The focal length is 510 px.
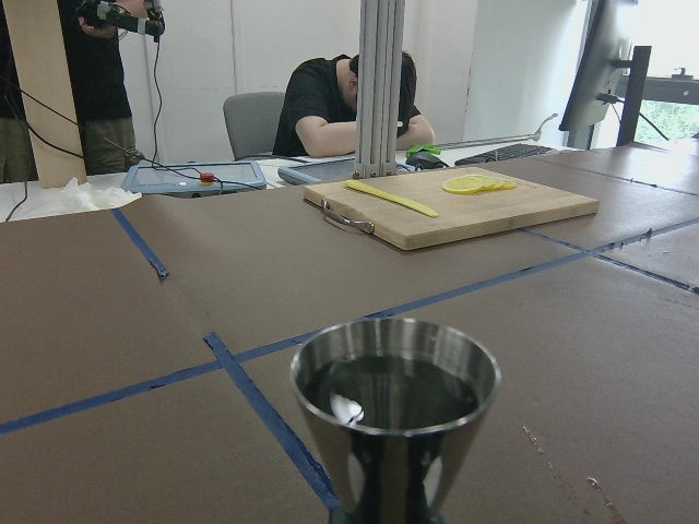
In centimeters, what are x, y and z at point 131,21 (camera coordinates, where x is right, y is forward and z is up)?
(-50.9, 118.1, 56.9)

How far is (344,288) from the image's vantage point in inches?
17.62

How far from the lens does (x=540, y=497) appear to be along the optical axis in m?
0.241

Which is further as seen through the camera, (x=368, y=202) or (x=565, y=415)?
(x=368, y=202)

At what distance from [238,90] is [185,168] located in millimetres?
1558

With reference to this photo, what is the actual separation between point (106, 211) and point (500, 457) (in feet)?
1.834

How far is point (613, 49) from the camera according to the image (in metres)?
1.250

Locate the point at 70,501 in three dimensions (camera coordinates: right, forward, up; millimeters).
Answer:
(-128, 231, -108)

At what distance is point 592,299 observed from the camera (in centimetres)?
44.2

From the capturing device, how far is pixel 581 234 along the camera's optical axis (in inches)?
23.84

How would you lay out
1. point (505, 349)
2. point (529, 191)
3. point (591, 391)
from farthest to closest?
point (529, 191), point (505, 349), point (591, 391)

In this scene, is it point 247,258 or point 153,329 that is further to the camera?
point 247,258

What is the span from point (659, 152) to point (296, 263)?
41.56 inches

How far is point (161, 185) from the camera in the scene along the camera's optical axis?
3.439ft

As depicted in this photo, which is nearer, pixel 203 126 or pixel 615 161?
pixel 615 161

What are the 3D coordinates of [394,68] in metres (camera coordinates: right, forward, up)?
(0.068, 0.769, 0.298)

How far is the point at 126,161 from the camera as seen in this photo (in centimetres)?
157.3

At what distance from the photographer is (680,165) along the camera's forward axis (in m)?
1.027

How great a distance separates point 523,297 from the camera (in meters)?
0.441

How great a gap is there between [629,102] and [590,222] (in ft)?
2.851

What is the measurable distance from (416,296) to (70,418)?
10.63 inches

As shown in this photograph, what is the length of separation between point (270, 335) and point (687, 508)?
0.263 meters

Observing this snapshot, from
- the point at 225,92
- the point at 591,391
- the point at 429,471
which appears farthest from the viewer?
the point at 225,92
